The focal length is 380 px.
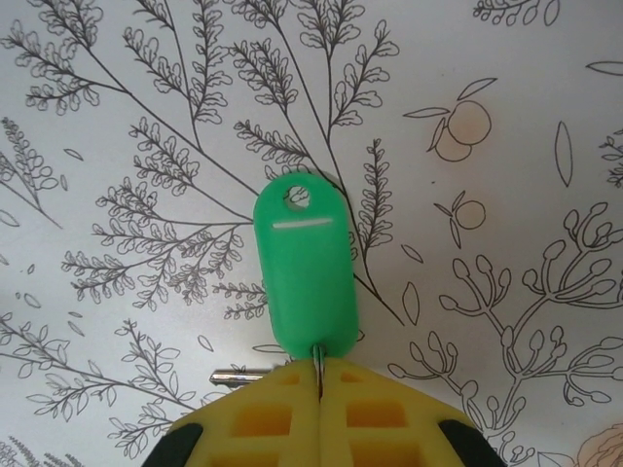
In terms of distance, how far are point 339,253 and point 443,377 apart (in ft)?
0.147

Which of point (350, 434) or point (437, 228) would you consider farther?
point (437, 228)

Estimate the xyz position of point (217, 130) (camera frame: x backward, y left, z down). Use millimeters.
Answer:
(-87, 22, -24)

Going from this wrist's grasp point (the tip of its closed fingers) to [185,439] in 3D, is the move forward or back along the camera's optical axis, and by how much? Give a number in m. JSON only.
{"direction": "back", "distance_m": 0.034}

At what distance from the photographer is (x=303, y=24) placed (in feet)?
0.262

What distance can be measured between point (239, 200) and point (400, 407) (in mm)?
57

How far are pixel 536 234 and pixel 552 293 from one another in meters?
0.016

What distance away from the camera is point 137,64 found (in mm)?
85

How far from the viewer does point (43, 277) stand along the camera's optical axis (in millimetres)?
103

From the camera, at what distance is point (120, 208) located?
0.312ft

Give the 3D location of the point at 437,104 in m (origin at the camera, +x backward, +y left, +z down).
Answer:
(-0.082, -0.027, -0.028)

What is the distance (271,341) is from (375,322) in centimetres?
2.8

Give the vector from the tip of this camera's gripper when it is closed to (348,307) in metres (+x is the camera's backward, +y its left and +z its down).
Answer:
(-0.001, -0.007, -0.017)

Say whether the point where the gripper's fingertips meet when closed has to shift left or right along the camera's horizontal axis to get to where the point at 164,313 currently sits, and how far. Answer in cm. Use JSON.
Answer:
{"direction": "left", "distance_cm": 4.2}

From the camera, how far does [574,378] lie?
0.315 ft

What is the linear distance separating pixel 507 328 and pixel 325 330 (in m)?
0.045

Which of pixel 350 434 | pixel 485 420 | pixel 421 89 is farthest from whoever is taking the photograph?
pixel 485 420

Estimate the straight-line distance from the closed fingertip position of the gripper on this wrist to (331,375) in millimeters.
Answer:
15

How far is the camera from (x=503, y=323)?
3.70 inches

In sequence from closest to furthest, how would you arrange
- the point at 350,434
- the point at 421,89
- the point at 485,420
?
the point at 350,434 → the point at 421,89 → the point at 485,420

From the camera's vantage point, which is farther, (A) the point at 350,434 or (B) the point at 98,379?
(B) the point at 98,379

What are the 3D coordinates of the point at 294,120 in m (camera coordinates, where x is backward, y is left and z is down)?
(-0.085, 0.004, -0.025)

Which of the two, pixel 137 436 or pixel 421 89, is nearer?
pixel 421 89

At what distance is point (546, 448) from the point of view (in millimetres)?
102

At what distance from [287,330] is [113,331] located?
1.98 inches

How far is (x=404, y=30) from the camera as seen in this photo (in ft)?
0.257

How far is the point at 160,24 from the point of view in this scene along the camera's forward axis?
0.082 meters
